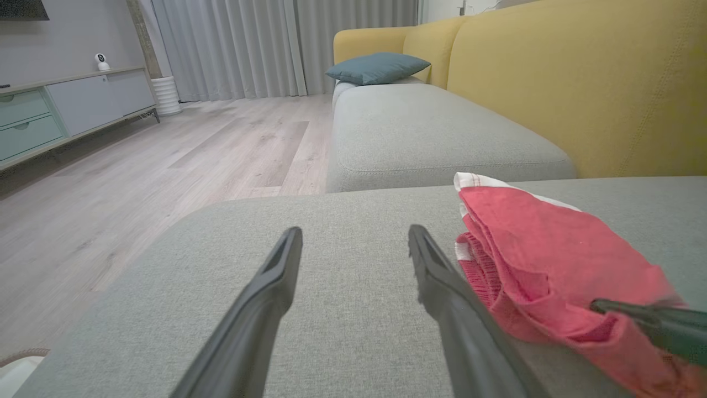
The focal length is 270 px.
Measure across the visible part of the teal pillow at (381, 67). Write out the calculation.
Actual span ≈ 65.1 cm
Edge pixels: (325, 72), (430, 64)
Span in the image = √((430 − 325)² + (72 − 64)²) = 105 px
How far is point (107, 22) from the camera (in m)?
2.277
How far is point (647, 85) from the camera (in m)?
0.467
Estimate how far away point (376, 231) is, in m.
0.311
